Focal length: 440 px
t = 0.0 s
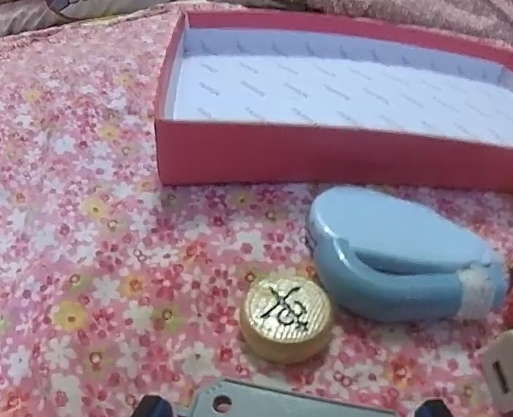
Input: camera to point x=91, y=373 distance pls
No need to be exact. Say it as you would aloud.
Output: Thirteen centimetres
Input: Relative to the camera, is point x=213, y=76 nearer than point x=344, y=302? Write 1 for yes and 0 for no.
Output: 0
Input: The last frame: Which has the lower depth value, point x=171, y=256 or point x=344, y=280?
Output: Point x=344, y=280
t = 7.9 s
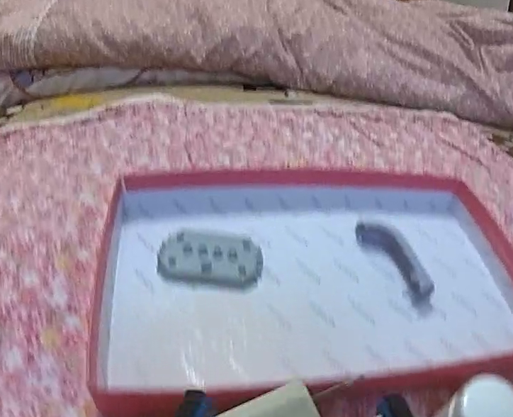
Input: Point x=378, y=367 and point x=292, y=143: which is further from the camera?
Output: Point x=292, y=143
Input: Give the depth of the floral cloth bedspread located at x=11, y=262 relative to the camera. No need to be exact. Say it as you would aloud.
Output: Twenty-seven centimetres
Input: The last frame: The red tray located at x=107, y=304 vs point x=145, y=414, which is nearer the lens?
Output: Point x=145, y=414
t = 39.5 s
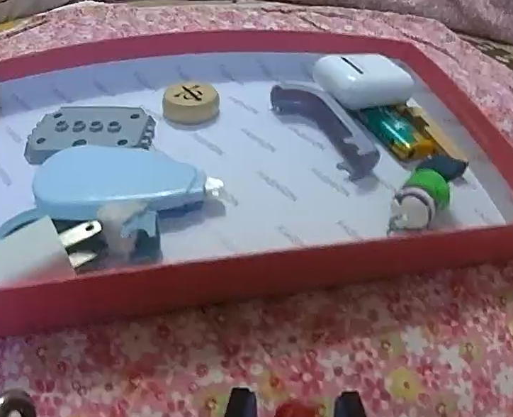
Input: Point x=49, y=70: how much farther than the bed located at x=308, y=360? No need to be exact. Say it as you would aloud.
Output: Nine centimetres
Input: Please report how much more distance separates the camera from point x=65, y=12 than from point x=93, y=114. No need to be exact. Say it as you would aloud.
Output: Twenty-two centimetres
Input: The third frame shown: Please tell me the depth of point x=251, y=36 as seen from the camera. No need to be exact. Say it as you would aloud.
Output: Twenty-seven centimetres
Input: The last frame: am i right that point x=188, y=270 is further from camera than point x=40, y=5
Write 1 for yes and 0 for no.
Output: 0
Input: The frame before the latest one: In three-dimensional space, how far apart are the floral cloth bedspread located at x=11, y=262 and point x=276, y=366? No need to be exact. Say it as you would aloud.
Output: Twenty centimetres
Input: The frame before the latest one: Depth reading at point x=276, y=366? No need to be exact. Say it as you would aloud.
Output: Twenty-three centimetres
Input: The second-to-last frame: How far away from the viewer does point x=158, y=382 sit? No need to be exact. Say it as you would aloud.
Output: Twenty-one centimetres
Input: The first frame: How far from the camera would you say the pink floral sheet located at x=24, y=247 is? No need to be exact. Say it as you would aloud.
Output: Seventeen centimetres
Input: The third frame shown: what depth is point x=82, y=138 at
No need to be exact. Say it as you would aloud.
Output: Twenty-one centimetres
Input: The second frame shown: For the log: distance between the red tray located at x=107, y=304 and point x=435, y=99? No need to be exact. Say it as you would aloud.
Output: Sixty-seven centimetres
